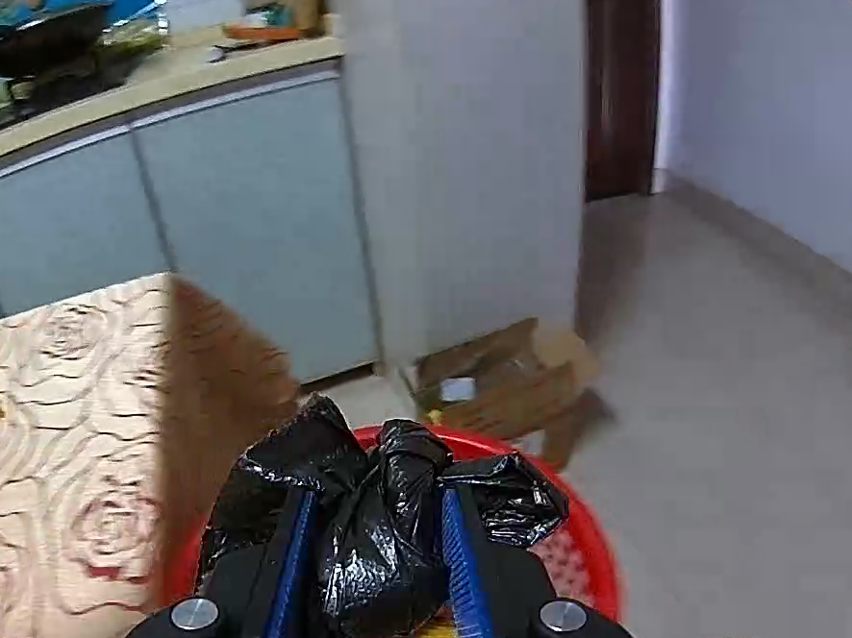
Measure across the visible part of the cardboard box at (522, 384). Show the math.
True size: about 26.9 cm
Edge pixels: (436, 352), (577, 404)
Size in pixels = sqrt((577 - 436)^2 + (404 - 352)^2) = 150 px
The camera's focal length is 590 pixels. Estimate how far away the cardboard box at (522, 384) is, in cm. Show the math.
Depth = focal length * true size / size in pixels = 590 * 26.9 / 150 = 105.8 cm
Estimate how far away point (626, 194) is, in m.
2.116
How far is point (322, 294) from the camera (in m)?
1.232
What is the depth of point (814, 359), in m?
1.263
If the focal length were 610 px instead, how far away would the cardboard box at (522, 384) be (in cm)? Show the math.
Depth = focal length * true size / size in pixels = 610 * 26.9 / 150 = 109.4 cm
